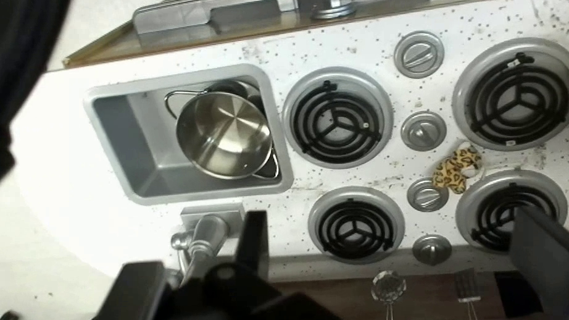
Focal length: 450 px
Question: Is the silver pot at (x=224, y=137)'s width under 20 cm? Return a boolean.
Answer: True

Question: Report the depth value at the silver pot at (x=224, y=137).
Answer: Approx. 59.6 cm.

